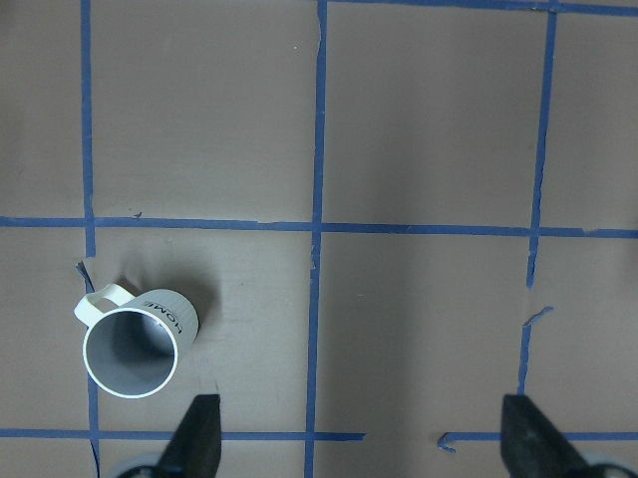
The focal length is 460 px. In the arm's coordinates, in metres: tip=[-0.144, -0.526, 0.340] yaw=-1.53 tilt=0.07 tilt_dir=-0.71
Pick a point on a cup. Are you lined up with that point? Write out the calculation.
Cup: pixel (136, 341)
Going straight down, the gripper lands at: (320, 274)
Gap right in the image ~ -0.203 m
Gap up in the image ~ -0.069 m
Image right, in the arm's axes = (cos(yaw), sin(yaw)) = (cos(-1.53), sin(-1.53)) = (0.041, -0.999)
Image up, in the arm's axes = (-sin(yaw), cos(yaw)) = (0.999, 0.041)
Move = gap right * image right + gap up * image up = -0.203 * (0.041, -0.999) + (-0.069) * (0.999, 0.041) = (-0.077, 0.200) m
Goal = tip + move = (-0.144, -0.526) + (-0.077, 0.200) = (-0.221, -0.326) m
Length of the move = sqrt((-0.077)**2 + 0.200**2) = 0.214 m
Lined up (within 0.02 m)? 0.214 >= 0.02, so no
